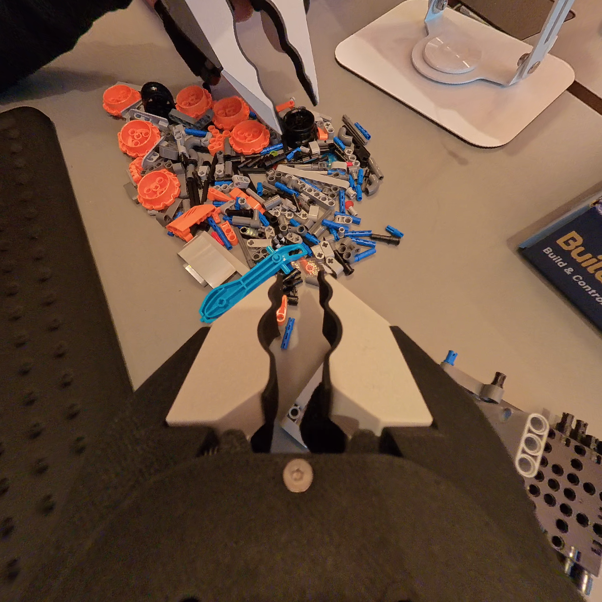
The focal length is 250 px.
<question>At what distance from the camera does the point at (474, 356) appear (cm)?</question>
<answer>18.3</answer>
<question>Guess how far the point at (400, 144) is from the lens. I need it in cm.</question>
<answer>25.3</answer>
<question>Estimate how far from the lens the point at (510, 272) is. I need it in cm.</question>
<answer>20.4</answer>
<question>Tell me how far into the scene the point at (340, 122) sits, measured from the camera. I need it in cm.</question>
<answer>26.6</answer>
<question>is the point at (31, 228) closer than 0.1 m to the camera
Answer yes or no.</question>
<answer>no</answer>
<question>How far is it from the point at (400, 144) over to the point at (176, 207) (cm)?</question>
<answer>22.5</answer>
